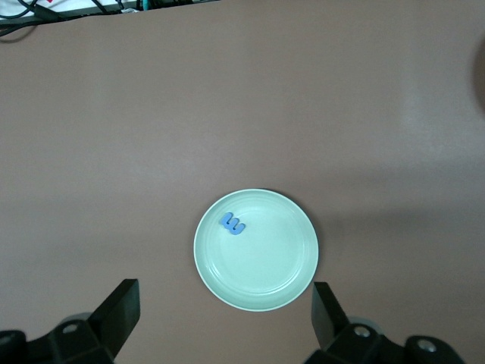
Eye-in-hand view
In this image, should the gripper shift left or right to narrow the gap between itself and the green plate seen at (264, 266)? -> Right.
i'm wondering: would 0.17 metres forward take the fingertips past the green plate seen at (264, 266)? Answer yes or no. -> No.
Considering only straight-line distance, is the blue lowercase letter more than 0.5 metres from the gripper's fingertips? Answer yes or no. -> No.
